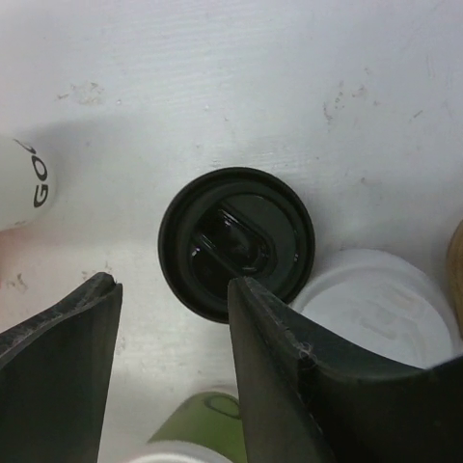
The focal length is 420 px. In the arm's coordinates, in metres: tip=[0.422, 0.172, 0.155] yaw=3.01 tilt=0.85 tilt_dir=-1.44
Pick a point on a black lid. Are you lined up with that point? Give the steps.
Black lid: at (235, 226)
Where the gripper would land if lowered straight down: (214, 257)
Gap right in the image: about 0.011 m
Gap up in the image: about 0.017 m
Image right, in the arm's axes = (cos(yaw), sin(yaw)) = (cos(3.01), sin(3.01)) = (-0.991, 0.131)
Image up, in the arm's axes = (-sin(yaw), cos(yaw)) = (-0.131, -0.991)
Move = gap right * image right + gap up * image up = 0.011 * (-0.991, 0.131) + 0.017 * (-0.131, -0.991) = (-0.013, -0.015) m
New position = tip + move = (0.422, 0.172) + (-0.013, -0.015) = (0.409, 0.157) m
Distance to move = sqrt((-0.013)^2 + (-0.015)^2) = 0.01985 m
Lined up (within 0.02 m)? 0.01985 < 0.02, so yes
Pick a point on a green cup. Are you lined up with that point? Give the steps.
Green cup: at (204, 423)
Where the gripper would land if lowered straight down: (214, 257)
Gap right in the image: about -0.006 m
Gap up in the image: about -0.098 m
Image right, in the arm's axes = (cos(yaw), sin(yaw)) = (cos(3.01), sin(3.01)) = (-0.991, 0.131)
Image up, in the arm's axes = (-sin(yaw), cos(yaw)) = (-0.131, -0.991)
Move = gap right * image right + gap up * image up = -0.006 * (-0.991, 0.131) + (-0.098) * (-0.131, -0.991) = (0.019, 0.096) m
New position = tip + move = (0.422, 0.172) + (0.019, 0.096) = (0.441, 0.268) m
Distance to move = sqrt(0.019^2 + 0.096^2) = 0.098 m
Lined up (within 0.02 m)? 0.098 >= 0.02, so no
